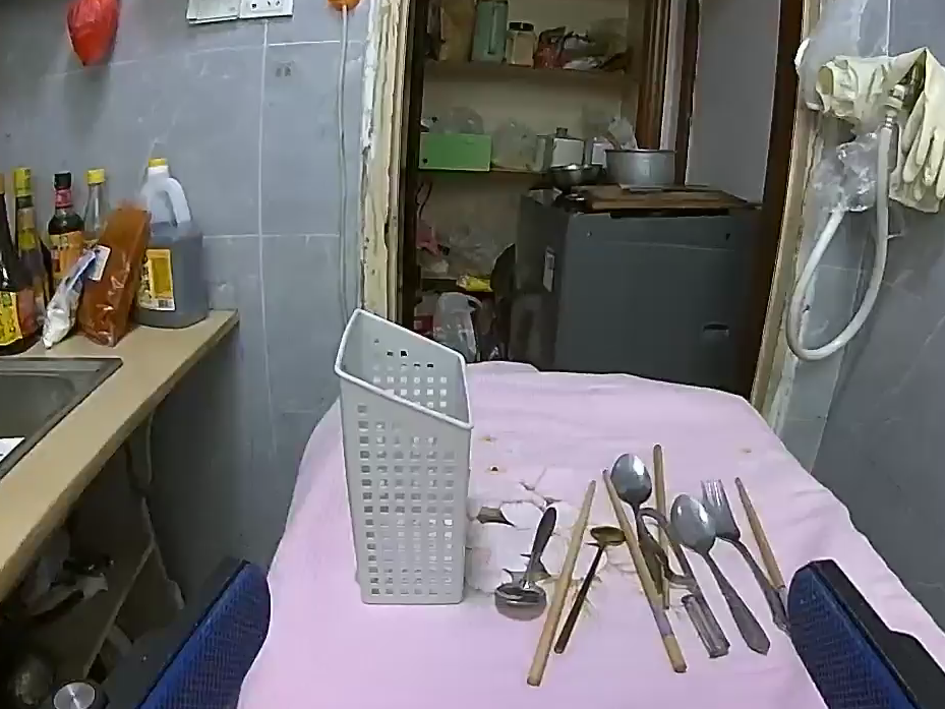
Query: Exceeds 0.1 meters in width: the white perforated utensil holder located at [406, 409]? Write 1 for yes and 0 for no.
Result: 0
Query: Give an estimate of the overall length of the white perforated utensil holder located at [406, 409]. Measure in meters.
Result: 0.191 meters
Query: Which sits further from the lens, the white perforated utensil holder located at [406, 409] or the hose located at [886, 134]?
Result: The hose
